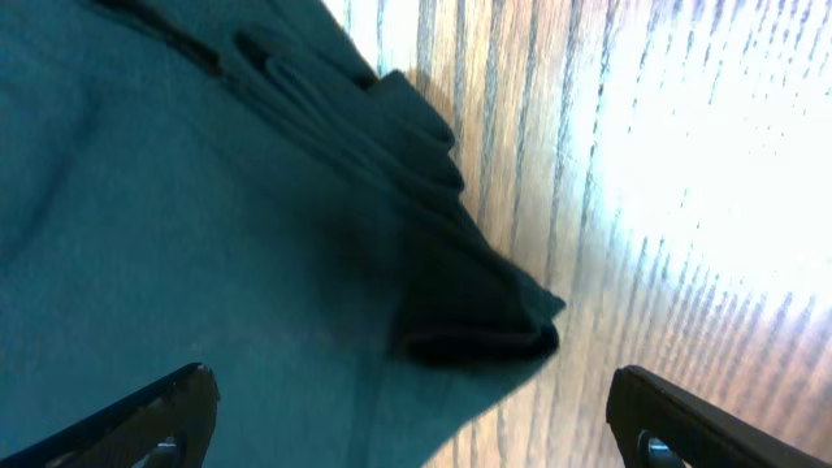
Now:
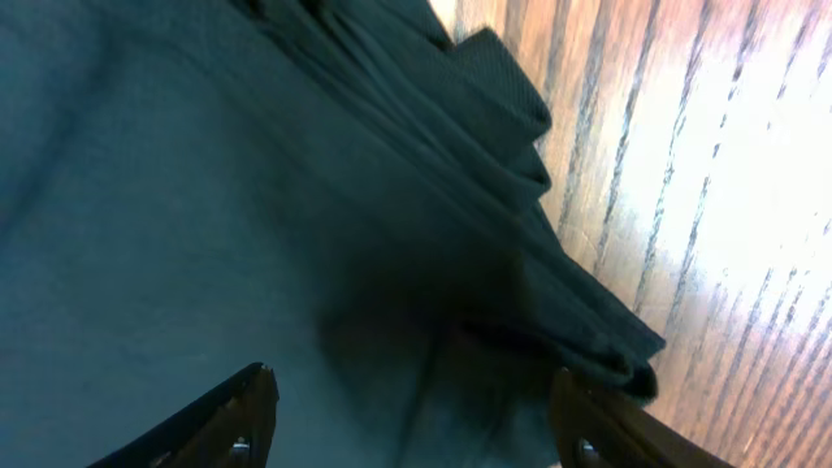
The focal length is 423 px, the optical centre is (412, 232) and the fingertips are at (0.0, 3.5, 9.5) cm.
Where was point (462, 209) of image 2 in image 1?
[395, 211]
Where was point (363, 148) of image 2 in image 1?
[310, 172]
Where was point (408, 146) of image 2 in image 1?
[345, 166]
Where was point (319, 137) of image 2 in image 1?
[274, 164]
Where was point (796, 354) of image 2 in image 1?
[672, 304]
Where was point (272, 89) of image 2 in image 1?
[232, 128]
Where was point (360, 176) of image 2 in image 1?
[311, 192]
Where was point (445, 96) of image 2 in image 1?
[370, 127]
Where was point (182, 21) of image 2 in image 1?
[151, 78]
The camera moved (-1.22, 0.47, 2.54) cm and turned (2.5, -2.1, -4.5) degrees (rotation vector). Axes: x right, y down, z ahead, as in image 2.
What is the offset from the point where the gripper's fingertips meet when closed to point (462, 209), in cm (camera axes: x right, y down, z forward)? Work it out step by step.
Same point in image 1: (395, 211)
Lens distortion: small
With the camera's turn undone = (395, 211) rotated by (-2.5, 2.1, 4.5) degrees = (411, 229)
Disparity in x = 411 - 462 = -51 px
Pixels from centre = 411 - 412 = -1 px
Depth = (focal length * move right - pixels from centre * move ahead) / disparity = (423 * (-1.22) - (-1) * 2.54) / (-51) = (-516.06 - (-2.54)) / (-51) = -513.52 / (-51) = 10.1 cm
Right of the camera = (x - centre x) * depth / focal length = (462 - 412) * 10.1 / 423 = 1.2 cm
Down from the camera = (y - centre y) * depth / focal length = (209 - 232) * 10.1 / 423 = -0.5 cm
Offset = (right, down, depth) - fingertips = (1.2, -0.5, 10.1) - (0.0, 3.5, 9.5) = (1.2, -4.0, 0.6) cm
Would closing now pinch that exact spot? no
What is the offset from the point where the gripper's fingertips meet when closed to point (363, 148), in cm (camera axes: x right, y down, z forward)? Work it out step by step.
Same point in image 1: (310, 172)
Lens distortion: small
With the camera's turn undone = (310, 172) rotated by (-2.5, 2.1, 4.5) degrees = (331, 184)
Disparity in y = 184 - 148 = 36 px
Pixels from centre = 184 - 232 = -48 px
Depth = (focal length * move down - pixels from centre * move ahead) / disparity = (423 * 0.47 - (-48) * 2.54) / 36 = (198.81 - (-121.92)) / 36 = 320.73 / 36 = 8.9 cm
Right of the camera = (x - centre x) * depth / focal length = (363 - 412) * 8.9 / 423 = -1.0 cm
Down from the camera = (y - centre y) * depth / focal length = (148 - 232) * 8.9 / 423 = -1.8 cm
Offset = (right, down, depth) - fingertips = (-1.0, -1.8, 8.9) - (0.0, 3.5, 9.5) = (-1.0, -5.3, -0.6) cm
Would closing now pinch that exact spot? no
